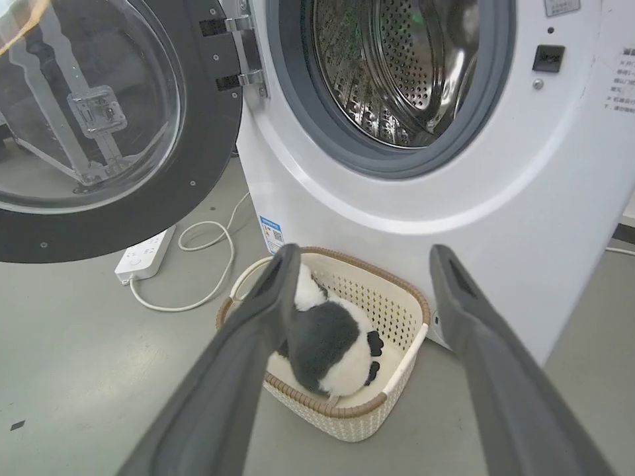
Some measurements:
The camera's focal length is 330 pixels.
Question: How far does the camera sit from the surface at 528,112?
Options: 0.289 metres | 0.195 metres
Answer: 0.289 metres

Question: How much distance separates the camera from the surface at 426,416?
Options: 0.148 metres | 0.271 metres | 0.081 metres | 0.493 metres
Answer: 0.493 metres

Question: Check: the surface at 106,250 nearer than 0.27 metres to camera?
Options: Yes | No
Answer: No

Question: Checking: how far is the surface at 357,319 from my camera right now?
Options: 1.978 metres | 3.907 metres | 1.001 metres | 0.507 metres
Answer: 0.507 metres

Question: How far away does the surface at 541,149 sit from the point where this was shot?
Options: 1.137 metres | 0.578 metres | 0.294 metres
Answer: 0.294 metres

